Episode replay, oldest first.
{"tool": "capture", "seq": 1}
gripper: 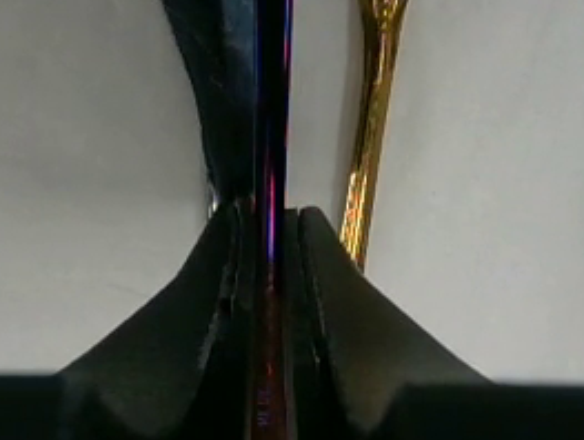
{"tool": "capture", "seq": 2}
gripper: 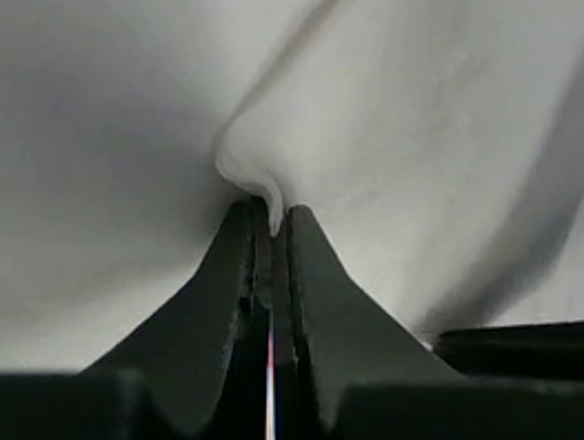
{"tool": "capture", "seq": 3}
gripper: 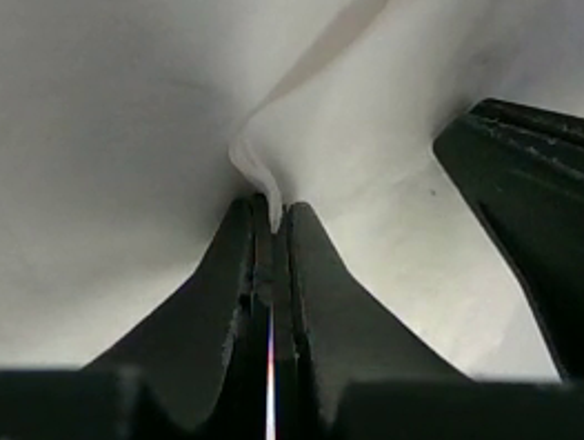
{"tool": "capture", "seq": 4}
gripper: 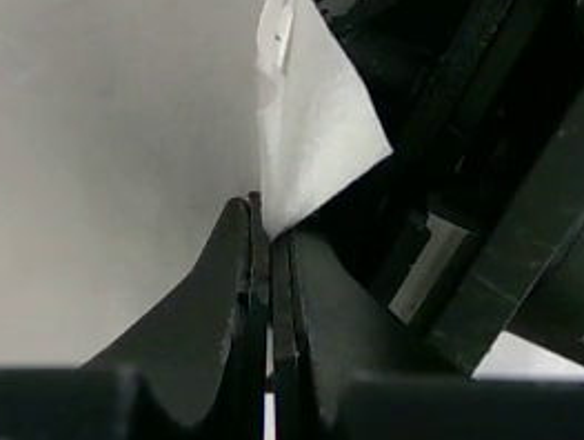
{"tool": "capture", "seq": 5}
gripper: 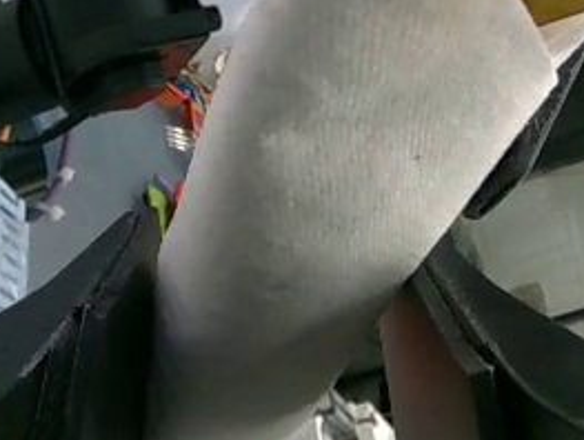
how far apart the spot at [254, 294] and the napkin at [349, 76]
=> approx. 3.2cm
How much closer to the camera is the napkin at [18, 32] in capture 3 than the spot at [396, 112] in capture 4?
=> 4.1cm
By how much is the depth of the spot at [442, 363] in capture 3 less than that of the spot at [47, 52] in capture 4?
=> 8.3cm
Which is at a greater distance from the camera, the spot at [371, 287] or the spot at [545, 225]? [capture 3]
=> the spot at [371, 287]
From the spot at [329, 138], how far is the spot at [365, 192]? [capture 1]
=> approx. 1.3cm
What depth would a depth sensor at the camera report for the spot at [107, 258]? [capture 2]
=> approx. 13.7cm
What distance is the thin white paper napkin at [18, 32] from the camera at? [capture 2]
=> approx. 10.5cm
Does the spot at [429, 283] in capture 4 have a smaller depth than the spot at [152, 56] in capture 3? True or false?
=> false
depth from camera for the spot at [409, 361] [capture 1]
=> approx. 8.5cm
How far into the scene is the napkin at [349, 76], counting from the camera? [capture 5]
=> approx. 8.7cm
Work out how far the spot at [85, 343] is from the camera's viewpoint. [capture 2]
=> approx. 14.8cm
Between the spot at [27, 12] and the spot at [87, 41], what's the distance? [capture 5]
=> approx. 4.9cm
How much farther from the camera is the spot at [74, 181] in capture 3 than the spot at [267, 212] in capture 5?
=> 2.2cm
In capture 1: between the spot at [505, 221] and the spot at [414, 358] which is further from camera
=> the spot at [505, 221]
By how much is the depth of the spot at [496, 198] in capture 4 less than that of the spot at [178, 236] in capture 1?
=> 2.8cm
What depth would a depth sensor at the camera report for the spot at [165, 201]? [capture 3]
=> approx. 13.2cm
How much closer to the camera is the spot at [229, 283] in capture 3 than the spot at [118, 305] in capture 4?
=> 7.2cm
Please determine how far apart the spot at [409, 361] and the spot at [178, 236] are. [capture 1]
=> approx. 8.5cm
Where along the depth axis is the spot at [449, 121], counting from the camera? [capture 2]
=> approx. 15.4cm
